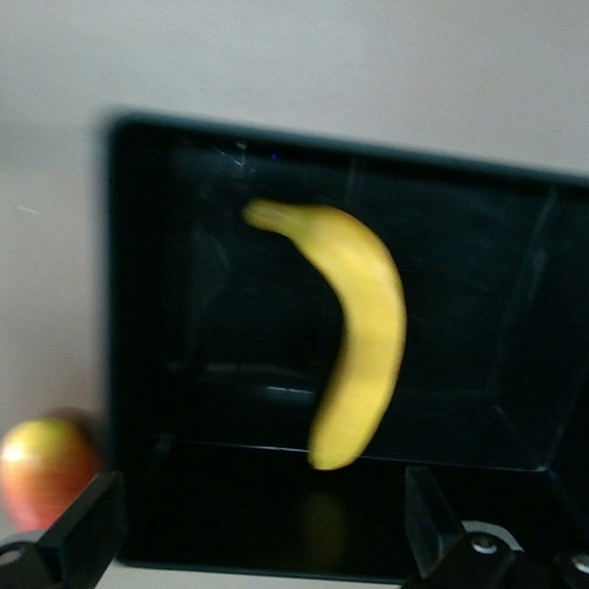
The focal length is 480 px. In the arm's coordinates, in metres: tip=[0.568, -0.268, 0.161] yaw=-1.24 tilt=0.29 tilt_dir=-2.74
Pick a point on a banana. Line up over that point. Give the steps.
Banana: at (345, 250)
Where the gripper would land: (276, 302)
Gap right in the image ≈ 0.042 m
Gap up in the image ≈ 0.044 m
Image right, in the arm's axes = (cos(yaw), sin(yaw)) = (cos(-1.24), sin(-1.24)) = (0.325, -0.946)
Image up, in the arm's axes = (-sin(yaw), cos(yaw)) = (0.946, 0.325)
Move = gap right * image right + gap up * image up = 0.042 * (0.325, -0.946) + 0.044 * (0.946, 0.325) = (0.055, -0.025) m
New position = tip + move = (0.568, -0.268) + (0.055, -0.025) = (0.623, -0.293) m
Distance to move = sqrt(0.055^2 + (-0.025)^2) = 0.060 m
Lined up before the move (within 0.02 m)? 0.060 >= 0.02, so no
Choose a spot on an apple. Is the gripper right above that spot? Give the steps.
Apple: at (47, 459)
Where the gripper would land: (276, 302)
Gap right in the image ≈ -0.151 m
Gap up in the image ≈ -0.088 m
Image right, in the arm's axes = (cos(yaw), sin(yaw)) = (cos(-1.24), sin(-1.24)) = (0.325, -0.946)
Image up, in the arm's axes = (-sin(yaw), cos(yaw)) = (0.946, 0.325)
Move = gap right * image right + gap up * image up = -0.151 * (0.325, -0.946) + (-0.088) * (0.946, 0.325) = (-0.132, 0.114) m
New position = tip + move = (0.568, -0.268) + (-0.132, 0.114) = (0.436, -0.154) m
Distance to move = sqrt((-0.132)^2 + 0.114^2) = 0.174 m
Lined up (within 0.02 m)? 0.174 >= 0.02, so no
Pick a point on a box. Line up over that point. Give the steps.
Box: at (541, 395)
Where the gripper would land: (276, 302)
Gap right in the image ≈ 0.192 m
Gap up in the image ≈ -0.080 m
Image right, in the arm's axes = (cos(yaw), sin(yaw)) = (cos(-1.24), sin(-1.24)) = (0.325, -0.946)
Image up, in the arm's axes = (-sin(yaw), cos(yaw)) = (0.946, 0.325)
Move = gap right * image right + gap up * image up = 0.192 * (0.325, -0.946) + (-0.080) * (0.946, 0.325) = (-0.013, -0.208) m
New position = tip + move = (0.568, -0.268) + (-0.013, -0.208) = (0.555, -0.476) m
Distance to move = sqrt((-0.013)^2 + (-0.208)^2) = 0.208 m
Lined up before the move (within 0.02 m)? 0.208 >= 0.02, so no
